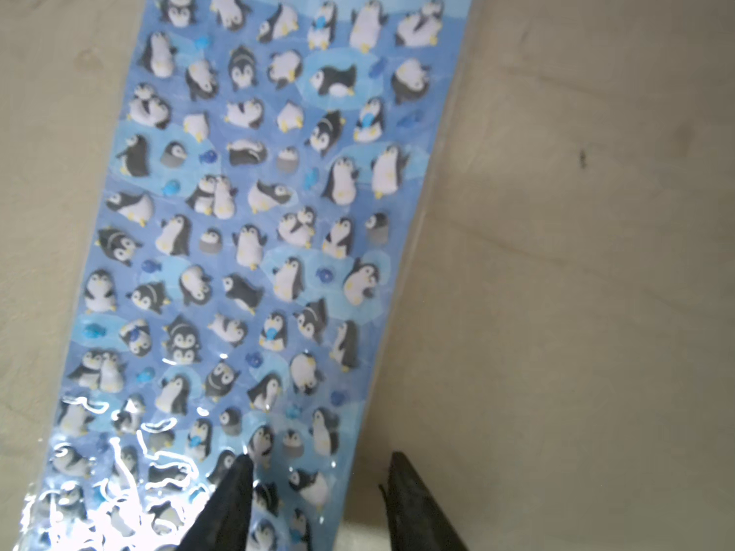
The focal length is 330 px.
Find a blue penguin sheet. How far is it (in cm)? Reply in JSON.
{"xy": [250, 229], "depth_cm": 9.9}
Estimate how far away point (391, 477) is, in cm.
9.3
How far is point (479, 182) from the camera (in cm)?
9.6
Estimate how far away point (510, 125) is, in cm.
9.5
